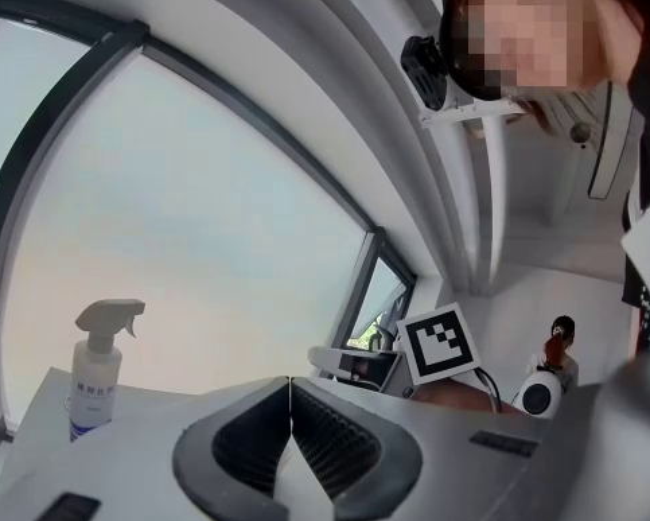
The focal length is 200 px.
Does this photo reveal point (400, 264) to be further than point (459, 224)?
Yes

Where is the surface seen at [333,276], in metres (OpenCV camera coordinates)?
(0.051, 0.100, 1.260)

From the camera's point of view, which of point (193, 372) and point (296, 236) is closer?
point (193, 372)

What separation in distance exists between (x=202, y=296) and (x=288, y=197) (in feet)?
2.00

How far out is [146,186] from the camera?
1.716ft

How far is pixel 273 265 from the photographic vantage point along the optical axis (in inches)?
36.99

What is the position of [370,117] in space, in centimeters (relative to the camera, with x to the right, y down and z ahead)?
(21.7, -63.1, 81.9)

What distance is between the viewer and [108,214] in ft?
1.44

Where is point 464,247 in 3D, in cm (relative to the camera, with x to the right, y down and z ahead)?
(116.5, -12.7, 157.3)

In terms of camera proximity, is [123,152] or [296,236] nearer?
[123,152]

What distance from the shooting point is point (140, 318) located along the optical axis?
20.70 inches

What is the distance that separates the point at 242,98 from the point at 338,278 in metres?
1.07

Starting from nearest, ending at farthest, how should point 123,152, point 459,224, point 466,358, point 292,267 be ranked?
point 466,358
point 123,152
point 292,267
point 459,224

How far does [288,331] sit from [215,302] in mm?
445

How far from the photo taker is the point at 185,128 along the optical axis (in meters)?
0.59

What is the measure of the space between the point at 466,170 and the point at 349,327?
3.594 ft

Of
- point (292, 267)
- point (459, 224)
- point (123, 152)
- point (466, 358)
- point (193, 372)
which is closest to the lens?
point (466, 358)

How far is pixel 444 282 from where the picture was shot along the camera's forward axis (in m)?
1.96

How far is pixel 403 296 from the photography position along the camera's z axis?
2.01m

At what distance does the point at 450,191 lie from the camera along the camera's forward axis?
3.671 feet

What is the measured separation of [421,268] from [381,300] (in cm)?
47.9

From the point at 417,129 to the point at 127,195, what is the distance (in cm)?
120.2

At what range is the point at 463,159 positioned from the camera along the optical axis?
0.86 metres
